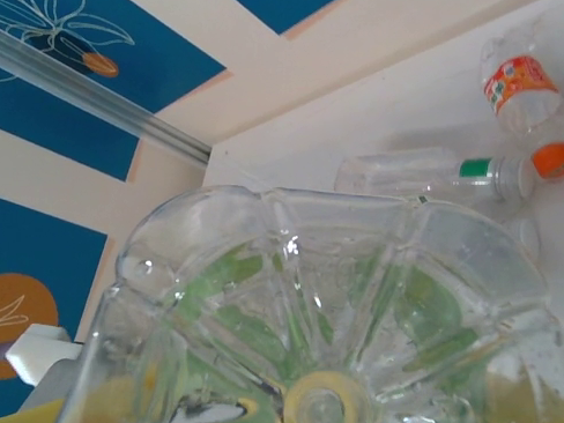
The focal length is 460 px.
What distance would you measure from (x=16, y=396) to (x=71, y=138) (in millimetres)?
436

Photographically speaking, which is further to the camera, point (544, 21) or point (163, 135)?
point (163, 135)

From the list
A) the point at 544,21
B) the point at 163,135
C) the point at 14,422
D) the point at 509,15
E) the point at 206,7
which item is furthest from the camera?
the point at 163,135

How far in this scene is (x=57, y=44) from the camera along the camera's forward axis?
76.2 centimetres

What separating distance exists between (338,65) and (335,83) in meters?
0.041

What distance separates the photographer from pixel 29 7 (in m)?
0.691

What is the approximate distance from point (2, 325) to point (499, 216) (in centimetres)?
72.3

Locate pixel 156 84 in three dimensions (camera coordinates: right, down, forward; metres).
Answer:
(-0.218, -0.221, 0.812)

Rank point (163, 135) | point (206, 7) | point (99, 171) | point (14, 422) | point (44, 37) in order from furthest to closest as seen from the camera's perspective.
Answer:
point (163, 135)
point (99, 171)
point (44, 37)
point (206, 7)
point (14, 422)

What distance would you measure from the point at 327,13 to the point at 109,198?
1.719ft

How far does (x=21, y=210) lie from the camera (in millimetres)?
763

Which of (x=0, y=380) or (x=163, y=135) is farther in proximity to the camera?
(x=163, y=135)

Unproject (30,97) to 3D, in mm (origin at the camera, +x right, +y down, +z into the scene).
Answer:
(-427, -193, 800)

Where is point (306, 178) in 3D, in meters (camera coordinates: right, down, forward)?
(0.038, -0.049, 0.682)

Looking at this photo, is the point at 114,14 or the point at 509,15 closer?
the point at 509,15

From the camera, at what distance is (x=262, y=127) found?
0.834 m

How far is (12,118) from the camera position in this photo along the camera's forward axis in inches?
30.55

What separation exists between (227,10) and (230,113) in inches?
9.91

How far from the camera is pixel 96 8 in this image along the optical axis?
664 millimetres

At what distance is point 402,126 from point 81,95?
590mm

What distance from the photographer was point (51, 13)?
2.270 feet

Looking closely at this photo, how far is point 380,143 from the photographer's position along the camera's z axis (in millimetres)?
592

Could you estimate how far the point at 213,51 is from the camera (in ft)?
2.292
